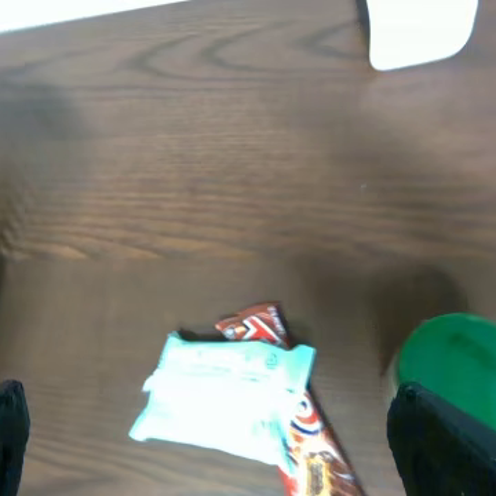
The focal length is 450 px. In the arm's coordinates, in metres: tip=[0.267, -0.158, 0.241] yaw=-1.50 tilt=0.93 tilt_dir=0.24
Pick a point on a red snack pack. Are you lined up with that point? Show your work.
Red snack pack: pixel (318, 470)
Going straight down, the gripper lands at: (275, 447)
Error right in the image ≈ 0.027 m
Error up in the image ≈ -0.014 m
Image right, in the arm's axes = (cos(yaw), sin(yaw)) = (cos(-1.50), sin(-1.50)) = (0.071, -0.997)
Image up, in the arm's axes = (-sin(yaw), cos(yaw)) = (0.997, 0.071)
Move = error right × image right + error up × image up = 0.027 × (0.071, -0.997) + (-0.014) × (0.997, 0.071) = (-0.012, -0.028) m
Target = tip + move = (0.267, -0.158) + (-0.012, -0.028) = (0.255, -0.186) m
Length of the move = √((-0.012)² + (-0.028)²) = 0.030 m
Lined up (within 0.02 m)? 0.030 ≥ 0.02, so no
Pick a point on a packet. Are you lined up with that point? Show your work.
Packet: pixel (215, 379)
Going straight down, the gripper lands at: (275, 447)
Error right in the image ≈ -0.038 m
Error up in the image ≈ 0.043 m
Image right, in the arm's axes = (cos(yaw), sin(yaw)) = (cos(-1.50), sin(-1.50)) = (0.071, -0.997)
Image up, in the arm's axes = (-sin(yaw), cos(yaw)) = (0.997, 0.071)
Move = error right × image right + error up × image up = -0.038 × (0.071, -0.997) + 0.043 × (0.997, 0.071) = (0.040, 0.041) m
Target = tip + move = (0.267, -0.158) + (0.040, 0.041) = (0.307, -0.117) m
Length of the move = √(0.040² + 0.041²) = 0.057 m
Lined up (within 0.02 m)? 0.057 ≥ 0.02, so no
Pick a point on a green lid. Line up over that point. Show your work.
Green lid: pixel (463, 358)
Going straight down, the gripper lands at: (275, 447)
Error right in the image ≈ 0.108 m
Error up in the image ≈ 0.040 m
Image right, in the arm's axes = (cos(yaw), sin(yaw)) = (cos(-1.50), sin(-1.50)) = (0.071, -0.997)
Image up, in the arm's axes = (-sin(yaw), cos(yaw)) = (0.997, 0.071)
Move = error right × image right + error up × image up = 0.108 × (0.071, -0.997) + 0.040 × (0.997, 0.071) = (0.048, -0.105) m
Target = tip + move = (0.267, -0.158) + (0.048, -0.105) = (0.315, -0.263) m
Length of the move = √(0.048² + (-0.105)²) = 0.115 m
Lined up before the move (within 0.02 m)? 0.115 ≥ 0.02, so no
